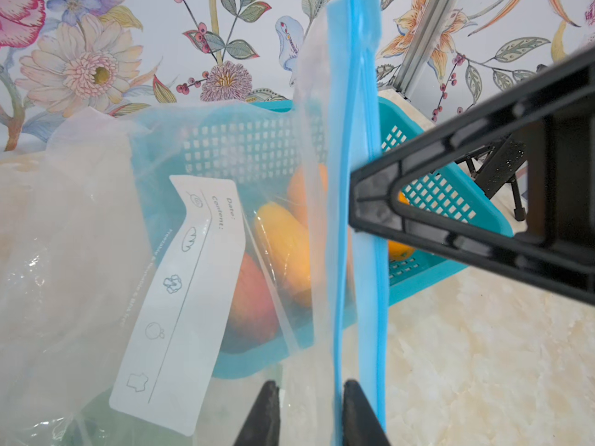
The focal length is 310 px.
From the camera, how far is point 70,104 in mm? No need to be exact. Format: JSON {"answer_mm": 406}
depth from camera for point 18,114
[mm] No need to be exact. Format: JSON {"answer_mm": 384}
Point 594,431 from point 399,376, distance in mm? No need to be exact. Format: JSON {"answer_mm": 231}
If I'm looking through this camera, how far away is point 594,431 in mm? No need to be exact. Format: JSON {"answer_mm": 323}
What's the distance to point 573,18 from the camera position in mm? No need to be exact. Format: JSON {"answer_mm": 495}
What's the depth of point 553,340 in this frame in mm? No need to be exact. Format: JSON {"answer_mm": 386}
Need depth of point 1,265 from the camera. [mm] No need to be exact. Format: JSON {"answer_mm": 305}
